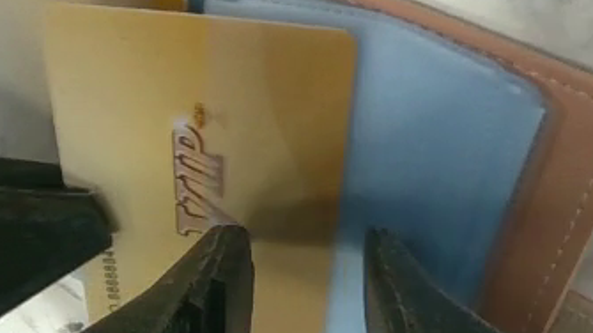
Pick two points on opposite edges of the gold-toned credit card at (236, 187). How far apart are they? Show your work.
Physical size ≈ 5.6 cm
Edges: (63, 168), (339, 199)
Size in pixels = sqrt((339 - 63)^2 + (199 - 168)^2) = 278 px
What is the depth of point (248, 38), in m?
0.13
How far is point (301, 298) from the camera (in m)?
0.16
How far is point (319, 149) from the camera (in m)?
0.14
